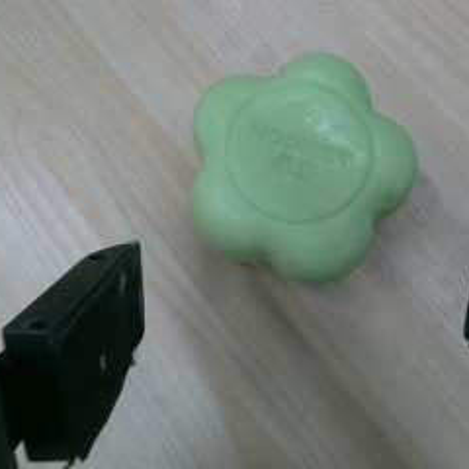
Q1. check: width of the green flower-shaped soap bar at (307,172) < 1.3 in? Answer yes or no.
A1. no

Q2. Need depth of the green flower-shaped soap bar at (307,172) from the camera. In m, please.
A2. It's roughly 0.111 m from the lens.

